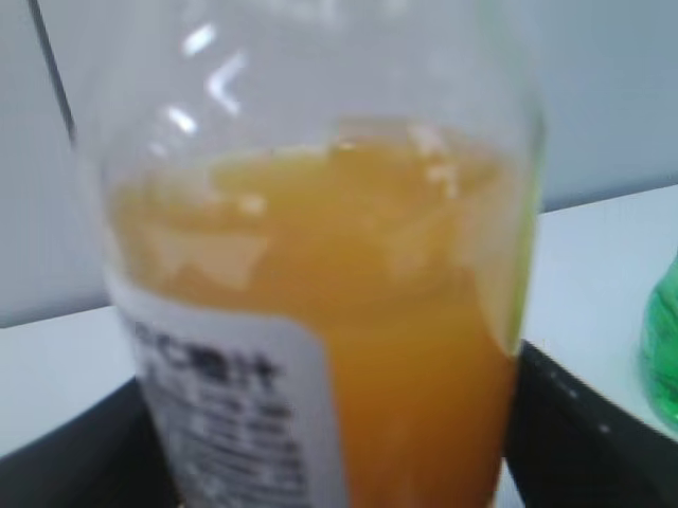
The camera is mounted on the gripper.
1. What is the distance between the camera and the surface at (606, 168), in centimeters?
I'd estimate 27.3 centimeters.
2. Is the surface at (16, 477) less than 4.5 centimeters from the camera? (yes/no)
no
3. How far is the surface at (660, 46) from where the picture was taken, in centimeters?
24.5 centimeters.
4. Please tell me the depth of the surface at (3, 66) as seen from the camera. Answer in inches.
Maybe 6.9 inches.
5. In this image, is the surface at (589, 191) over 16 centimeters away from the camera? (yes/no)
yes
